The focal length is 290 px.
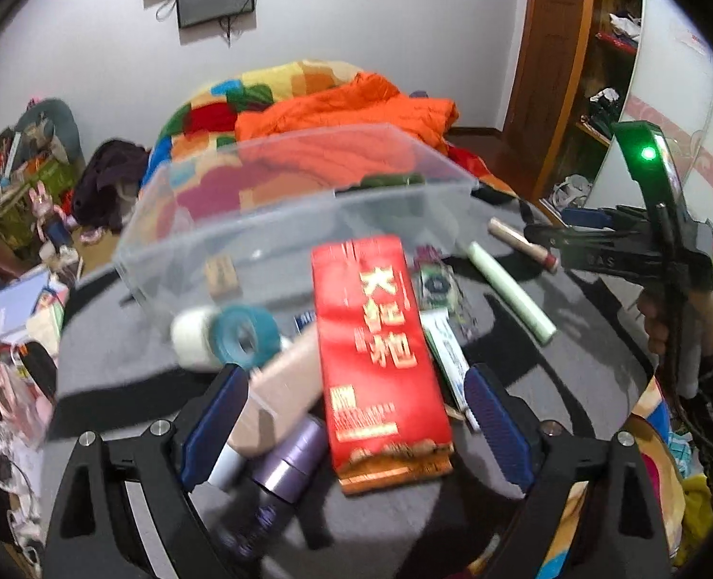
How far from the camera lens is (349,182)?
330 millimetres

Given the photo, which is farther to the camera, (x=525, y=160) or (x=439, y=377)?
(x=525, y=160)

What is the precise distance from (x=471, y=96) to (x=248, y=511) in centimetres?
251.9

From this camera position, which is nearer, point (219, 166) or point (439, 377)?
point (439, 377)

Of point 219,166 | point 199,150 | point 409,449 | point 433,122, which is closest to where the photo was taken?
point 409,449

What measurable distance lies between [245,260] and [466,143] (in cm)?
233.6

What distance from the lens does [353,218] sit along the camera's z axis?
0.18m

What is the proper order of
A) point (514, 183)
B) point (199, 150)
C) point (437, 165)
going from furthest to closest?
point (514, 183), point (199, 150), point (437, 165)

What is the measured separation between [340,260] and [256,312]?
58 mm

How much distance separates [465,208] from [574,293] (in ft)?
0.46

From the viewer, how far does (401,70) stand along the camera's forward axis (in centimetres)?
150.5

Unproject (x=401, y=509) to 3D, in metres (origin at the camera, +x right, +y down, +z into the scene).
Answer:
(0.022, 0.110, 0.115)

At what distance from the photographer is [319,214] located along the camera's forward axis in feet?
0.57

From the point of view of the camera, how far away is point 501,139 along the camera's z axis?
2.07m

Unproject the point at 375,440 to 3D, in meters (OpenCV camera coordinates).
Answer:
(0.008, 0.066, 0.116)

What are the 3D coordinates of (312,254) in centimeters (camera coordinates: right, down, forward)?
(-2.6, -2.1, 17.2)

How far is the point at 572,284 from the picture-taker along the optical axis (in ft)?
0.75

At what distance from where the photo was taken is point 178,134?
609 mm

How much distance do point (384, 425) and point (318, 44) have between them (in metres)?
1.84

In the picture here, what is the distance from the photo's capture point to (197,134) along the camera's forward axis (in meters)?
0.62

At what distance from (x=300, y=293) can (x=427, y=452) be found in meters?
0.14

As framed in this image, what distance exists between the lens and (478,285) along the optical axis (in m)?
0.23

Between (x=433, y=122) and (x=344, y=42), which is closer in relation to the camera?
(x=433, y=122)
